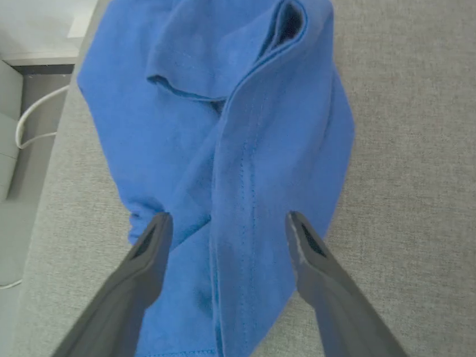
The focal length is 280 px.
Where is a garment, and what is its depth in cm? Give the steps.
Position in the image: (210, 84)
Edges: (120, 196), (349, 156)
Span in pixels = √((349 - 120)² + (196 - 156)²) = 232 px
Real span ≈ 13.7 cm
Distance from the camera = focal length · real span / span in pixels = 280 · 13.7 / 232 = 16.5 cm
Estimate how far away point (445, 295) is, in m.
0.146
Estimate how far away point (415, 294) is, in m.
0.149
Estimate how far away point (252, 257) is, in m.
0.135
